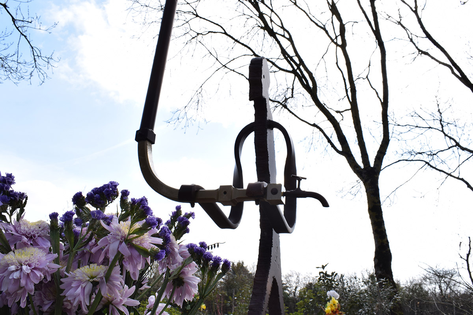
I need the width of the pink chrysanthemum seen at x=123, y=247. In m, please.
Answer:
0.085 metres
